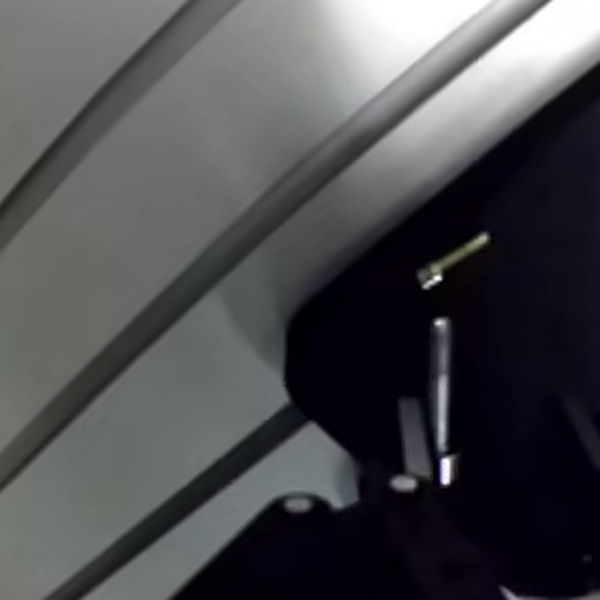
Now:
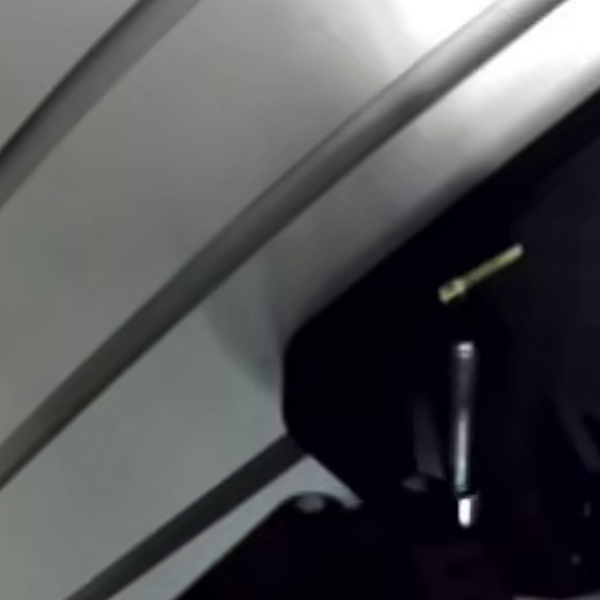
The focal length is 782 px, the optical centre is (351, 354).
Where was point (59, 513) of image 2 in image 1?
[86, 481]
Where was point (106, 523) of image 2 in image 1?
[128, 490]
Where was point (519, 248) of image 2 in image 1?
[486, 235]
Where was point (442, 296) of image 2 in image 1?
[422, 280]
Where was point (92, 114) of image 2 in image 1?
[119, 126]
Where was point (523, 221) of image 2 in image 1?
[488, 212]
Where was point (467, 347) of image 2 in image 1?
[442, 322]
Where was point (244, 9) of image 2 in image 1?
[248, 36]
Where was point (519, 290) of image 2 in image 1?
[489, 274]
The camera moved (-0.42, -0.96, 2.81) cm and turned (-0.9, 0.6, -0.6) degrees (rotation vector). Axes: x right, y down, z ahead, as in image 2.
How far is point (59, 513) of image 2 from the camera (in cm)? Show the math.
In image 1: (86, 481)
Lens distortion: too large to triangulate
Depth ≈ 21.0 cm
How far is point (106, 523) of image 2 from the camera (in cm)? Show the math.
In image 1: (128, 490)
Lens distortion: too large to triangulate
Depth ≈ 21.2 cm
